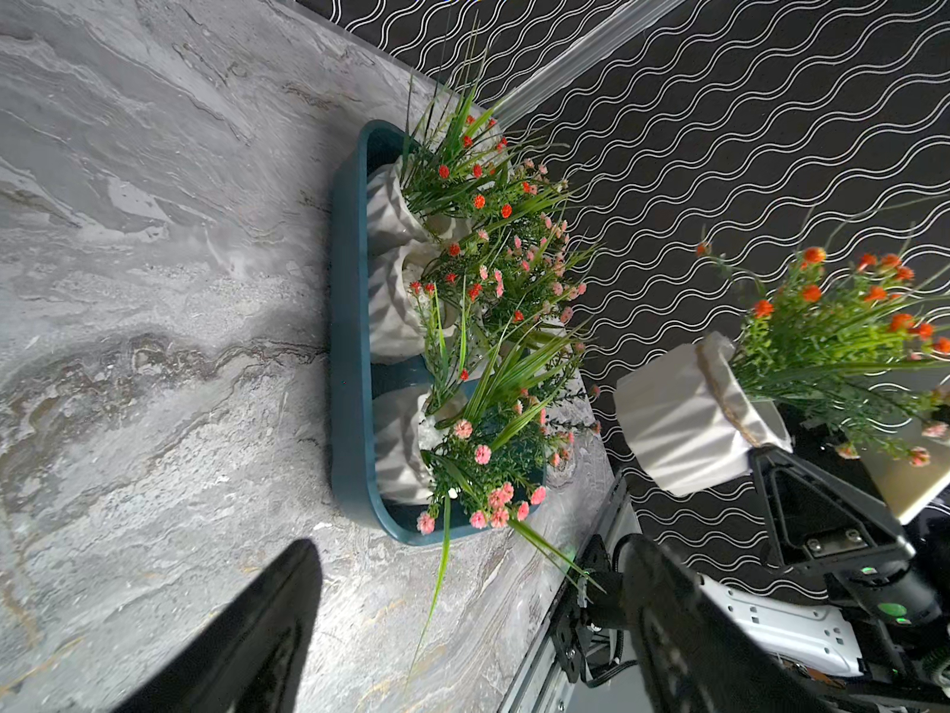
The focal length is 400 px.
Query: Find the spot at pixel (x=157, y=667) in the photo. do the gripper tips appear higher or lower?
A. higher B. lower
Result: A
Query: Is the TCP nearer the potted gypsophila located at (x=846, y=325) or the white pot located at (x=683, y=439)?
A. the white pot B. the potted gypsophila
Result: A
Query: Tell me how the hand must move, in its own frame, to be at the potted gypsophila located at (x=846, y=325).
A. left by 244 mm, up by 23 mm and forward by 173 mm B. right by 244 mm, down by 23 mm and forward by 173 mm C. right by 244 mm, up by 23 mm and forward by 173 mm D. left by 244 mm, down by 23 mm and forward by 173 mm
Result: B
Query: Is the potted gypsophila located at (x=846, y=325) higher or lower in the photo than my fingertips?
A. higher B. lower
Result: A
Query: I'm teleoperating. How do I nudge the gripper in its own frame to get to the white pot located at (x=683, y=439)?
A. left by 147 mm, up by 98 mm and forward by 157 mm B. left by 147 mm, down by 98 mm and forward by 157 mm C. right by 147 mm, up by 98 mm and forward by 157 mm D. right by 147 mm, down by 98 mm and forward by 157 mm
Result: D
